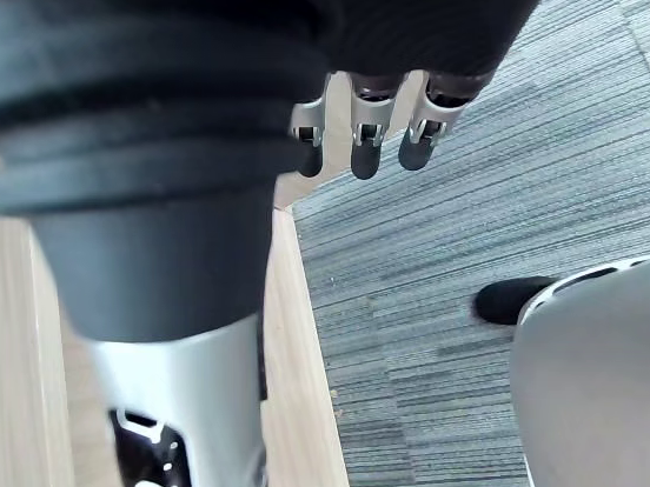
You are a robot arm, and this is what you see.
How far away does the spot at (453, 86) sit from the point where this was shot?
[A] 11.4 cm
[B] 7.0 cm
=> [A] 11.4 cm
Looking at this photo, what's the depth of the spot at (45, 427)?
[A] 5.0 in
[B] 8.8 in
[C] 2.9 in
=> [B] 8.8 in
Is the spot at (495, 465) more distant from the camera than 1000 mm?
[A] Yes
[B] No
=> [B] No
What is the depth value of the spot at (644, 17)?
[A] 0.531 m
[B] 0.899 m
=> [A] 0.531 m
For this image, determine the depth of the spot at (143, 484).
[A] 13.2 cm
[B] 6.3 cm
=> [B] 6.3 cm
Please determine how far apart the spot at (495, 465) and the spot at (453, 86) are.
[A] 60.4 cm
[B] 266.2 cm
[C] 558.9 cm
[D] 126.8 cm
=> [A] 60.4 cm
